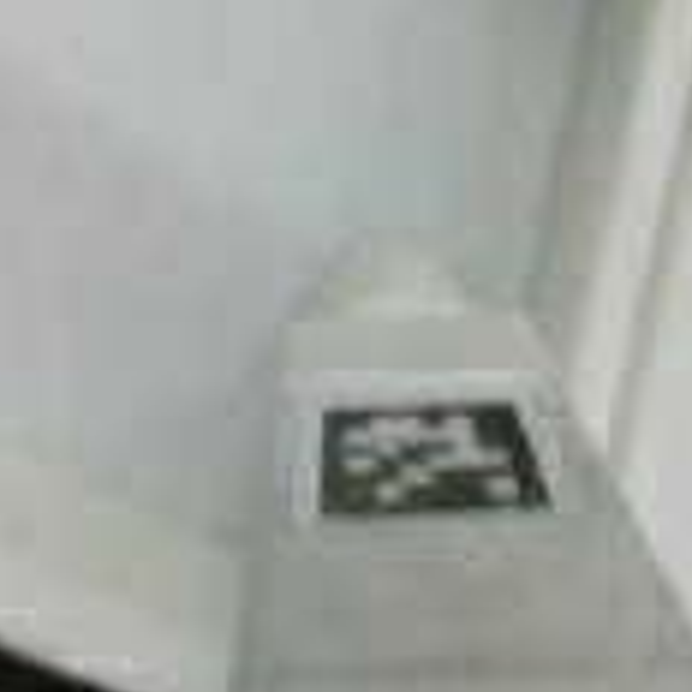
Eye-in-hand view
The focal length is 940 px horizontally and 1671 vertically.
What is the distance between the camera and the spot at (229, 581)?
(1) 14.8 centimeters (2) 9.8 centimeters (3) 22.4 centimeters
(1) 14.8 centimeters
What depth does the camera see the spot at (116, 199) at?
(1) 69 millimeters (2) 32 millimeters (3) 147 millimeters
(3) 147 millimeters
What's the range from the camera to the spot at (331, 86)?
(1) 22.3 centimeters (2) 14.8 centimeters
(2) 14.8 centimeters
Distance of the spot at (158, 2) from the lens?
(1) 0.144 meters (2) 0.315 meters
(1) 0.144 meters
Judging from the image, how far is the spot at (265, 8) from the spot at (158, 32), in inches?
0.6 inches
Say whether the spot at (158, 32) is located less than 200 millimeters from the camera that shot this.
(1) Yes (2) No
(1) Yes
